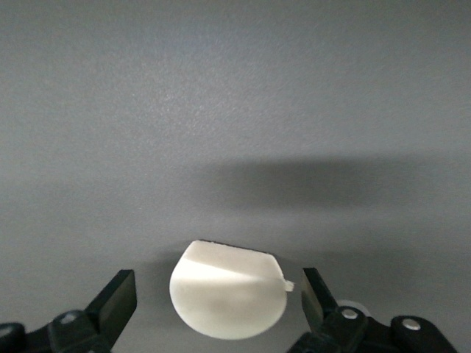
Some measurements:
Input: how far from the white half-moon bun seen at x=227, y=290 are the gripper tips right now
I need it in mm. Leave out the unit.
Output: 11
